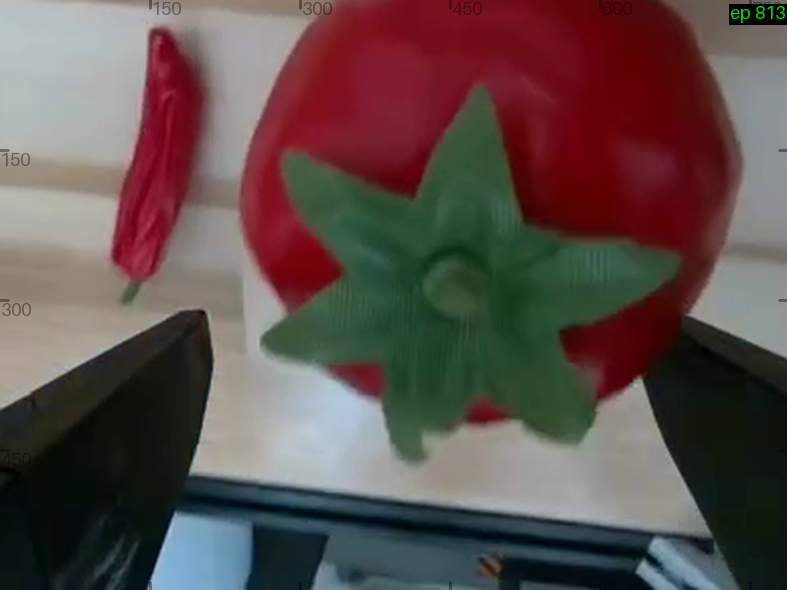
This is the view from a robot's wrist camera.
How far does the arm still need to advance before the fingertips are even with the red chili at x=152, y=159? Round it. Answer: Around 4 centimeters forward.
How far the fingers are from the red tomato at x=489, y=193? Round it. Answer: 4 centimeters in a straight line.
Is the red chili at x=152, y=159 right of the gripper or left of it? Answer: That's left.
